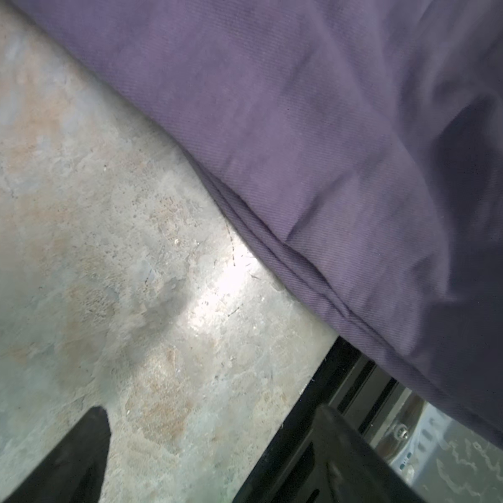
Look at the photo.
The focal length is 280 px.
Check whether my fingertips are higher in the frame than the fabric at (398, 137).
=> no
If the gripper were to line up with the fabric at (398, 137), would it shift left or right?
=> right
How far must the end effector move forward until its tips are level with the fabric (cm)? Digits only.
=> 11.5
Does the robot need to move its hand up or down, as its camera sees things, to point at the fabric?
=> up
